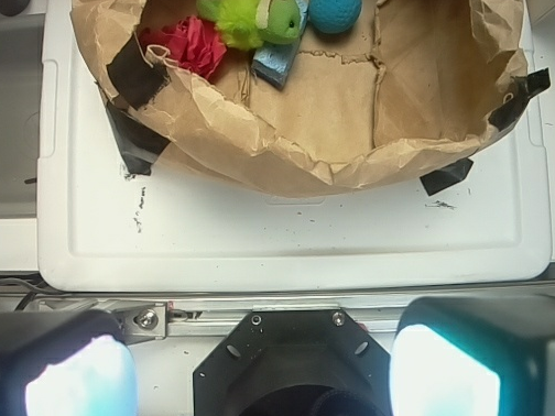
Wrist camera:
(1) Can you tell me whether the white bench @ 300,237 or pixel 289,12 is closer to the camera?
Solution: pixel 289,12
(2) Guess how far pixel 102,40 is from the lens. Use centimetres. Roughly is fine. Spell it out.
Solution: seventeen centimetres
(3) Which is more close to camera, pixel 420,154 or pixel 306,332?
Solution: pixel 420,154
(4) Find the depth of pixel 325,59. Use centimetres. Roughly is fine. Spell it out.
Solution: twenty-nine centimetres
(5) Give me the depth of pixel 292,120. Use centimetres. Roughly is fine. Spell it out.
Solution: twenty-nine centimetres
(6) How far from the camera would you say pixel 350,204 is? Use centimetres. Roughly is fine. Spell it out.
Solution: twenty-nine centimetres
(7) Give me the direct distance from the white bench @ 300,237 to pixel 292,120. Use centimetres. Roughly is fine. Spell it out.
Solution: nine centimetres
